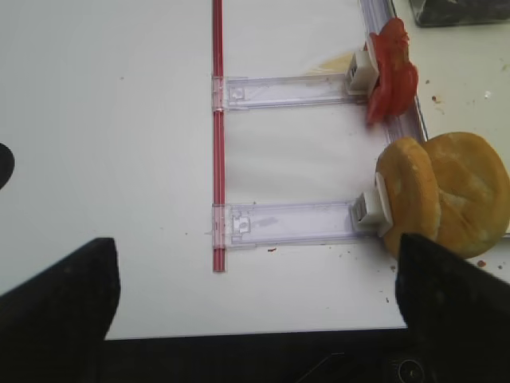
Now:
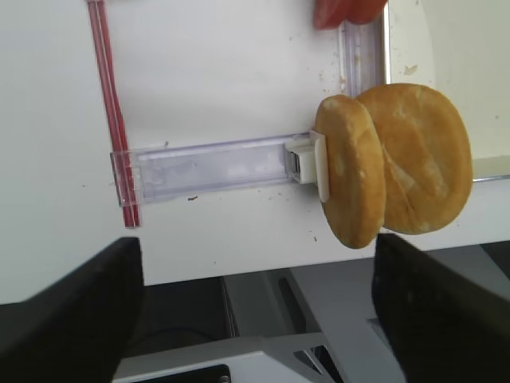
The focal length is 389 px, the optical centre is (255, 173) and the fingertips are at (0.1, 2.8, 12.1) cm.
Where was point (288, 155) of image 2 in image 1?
[353, 211]
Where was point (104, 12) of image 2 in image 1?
[223, 118]
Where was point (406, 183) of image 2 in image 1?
[458, 204]
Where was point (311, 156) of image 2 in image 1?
[374, 193]
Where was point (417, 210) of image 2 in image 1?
[472, 221]
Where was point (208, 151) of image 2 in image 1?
[287, 209]
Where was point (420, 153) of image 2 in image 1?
[462, 174]
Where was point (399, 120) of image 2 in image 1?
[441, 157]
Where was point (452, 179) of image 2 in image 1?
[493, 183]
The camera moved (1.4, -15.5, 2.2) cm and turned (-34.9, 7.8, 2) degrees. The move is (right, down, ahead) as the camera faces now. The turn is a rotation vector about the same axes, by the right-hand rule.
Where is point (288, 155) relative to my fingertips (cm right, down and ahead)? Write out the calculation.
Same point in image 1: (353, 211)
Lens distortion: small
With the camera's turn undone = (353, 211) rotated by (34.9, -7.8, -2) degrees = (303, -47)
Parallax in y = -47 − 155 = -202 px
Pixels from centre = -47 − 173 = -220 px
Depth = (focal length × move down − pixels from centre × move ahead) / parallax = (389 × (-15.5) − (-220) × 2.2) / (-202) = (-6029.5 − (-484)) / (-202) = -5545.5 / (-202) = 27.5 cm
Right of the camera = (x − centre x) × depth / focal length = (288 − 255) × 27.5 / 389 = 2.3 cm
Down from the camera = (y − centre y) × depth / focal length = (155 − 173) × 27.5 / 389 = -1.3 cm
From the fingertips = (right, down, depth) − fingertips = (2.3, -1.3, 27.5) − (0.1, 2.8, 12.1) = (2.2, -4.1, 15.4) cm
Between the fingers? no
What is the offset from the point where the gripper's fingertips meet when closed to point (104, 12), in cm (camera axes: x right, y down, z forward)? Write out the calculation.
Same point in image 1: (223, 118)
Lens distortion: small
With the camera's turn undone = (223, 118) rotated by (34.9, -7.8, -2) degrees = (137, -193)
Parallax in y = -193 − 12 = -205 px
Pixels from centre = -193 − 173 = -366 px
Depth = (focal length × move down − pixels from centre × move ahead) / parallax = (389 × (-15.5) − (-366) × 2.2) / (-205) = (-6029.5 − (-805.2)) / (-205) = -5224.3 / (-205) = 25.5 cm
Right of the camera ≈ -9.8 cm
Down from the camera ≈ -10.4 cm
From the fingertips = (right, down, depth) − fingertips = (-9.8, -10.4, 25.5) − (0.1, 2.8, 12.1) = (-9.9, -13.2, 13.4) cm
Between the fingers? no
